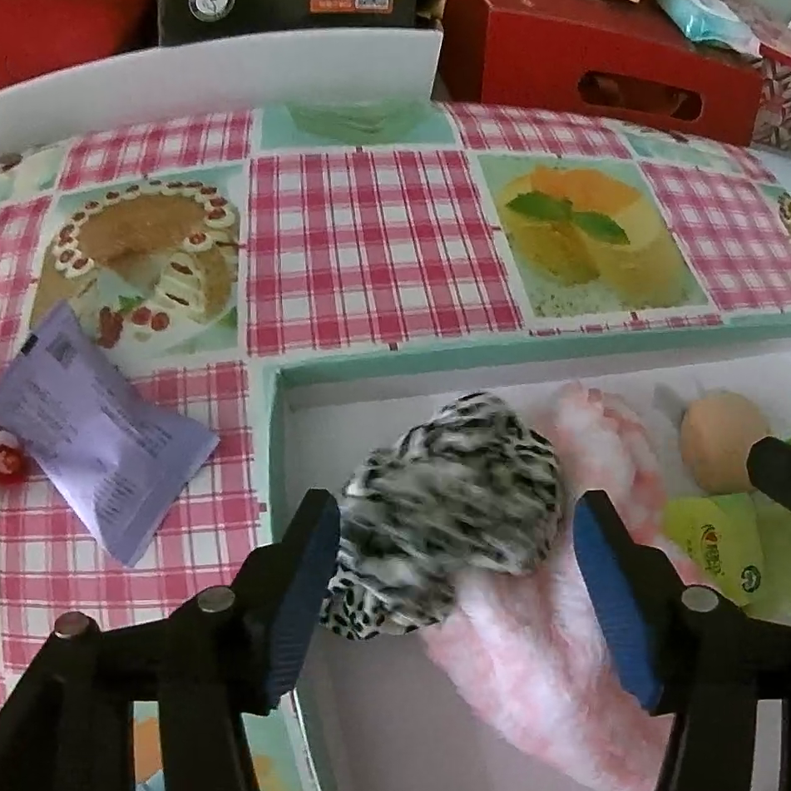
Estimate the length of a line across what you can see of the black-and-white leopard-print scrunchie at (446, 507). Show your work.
Physical size ≈ 4.4 cm
Edge pixels: (383, 447), (462, 576)
Size in pixels = √((462 - 383)² + (576 - 447)²) = 151 px
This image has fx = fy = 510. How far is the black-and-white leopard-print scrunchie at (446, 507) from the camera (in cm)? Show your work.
Distance = focal length · physical size / size in pixels = 510 · 4.4 / 151 = 14.9 cm
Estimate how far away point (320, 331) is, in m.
0.210
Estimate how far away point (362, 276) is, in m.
0.227
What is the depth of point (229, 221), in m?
0.229
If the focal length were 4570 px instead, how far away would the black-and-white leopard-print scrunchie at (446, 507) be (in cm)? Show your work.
Distance = focal length · physical size / size in pixels = 4570 · 4.4 / 151 = 133.2 cm
